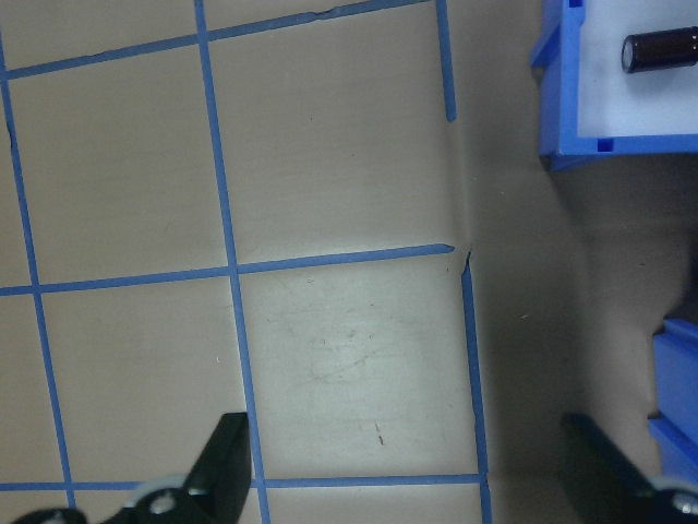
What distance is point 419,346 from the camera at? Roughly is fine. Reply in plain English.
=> Point 419,346 sits 52 centimeters from the camera.
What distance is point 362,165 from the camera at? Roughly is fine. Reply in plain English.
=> Point 362,165 sits 51 centimeters from the camera.
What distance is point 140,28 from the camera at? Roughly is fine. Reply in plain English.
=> Point 140,28 sits 53 centimeters from the camera.
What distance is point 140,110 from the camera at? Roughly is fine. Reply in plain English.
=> Point 140,110 sits 54 centimeters from the camera.
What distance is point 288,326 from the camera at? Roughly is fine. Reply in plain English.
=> Point 288,326 sits 54 centimeters from the camera.
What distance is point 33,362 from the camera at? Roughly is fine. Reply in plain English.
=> Point 33,362 sits 60 centimeters from the camera.
